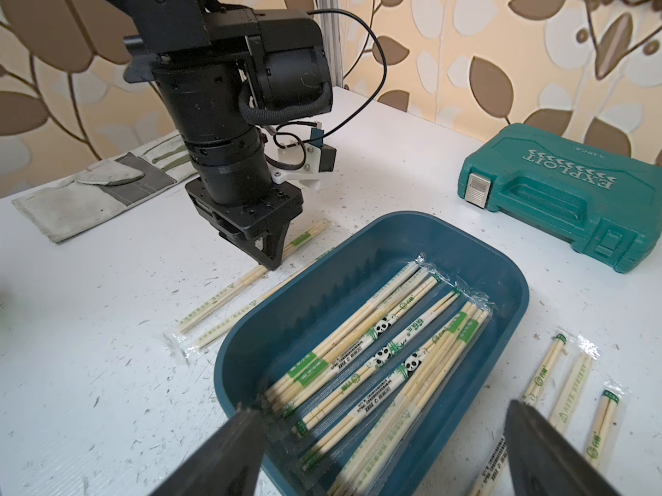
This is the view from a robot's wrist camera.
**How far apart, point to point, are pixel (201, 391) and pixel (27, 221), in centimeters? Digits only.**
38

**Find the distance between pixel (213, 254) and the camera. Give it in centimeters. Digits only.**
41

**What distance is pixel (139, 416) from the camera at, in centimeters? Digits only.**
28

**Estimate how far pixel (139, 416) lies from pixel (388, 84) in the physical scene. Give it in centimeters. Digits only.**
73

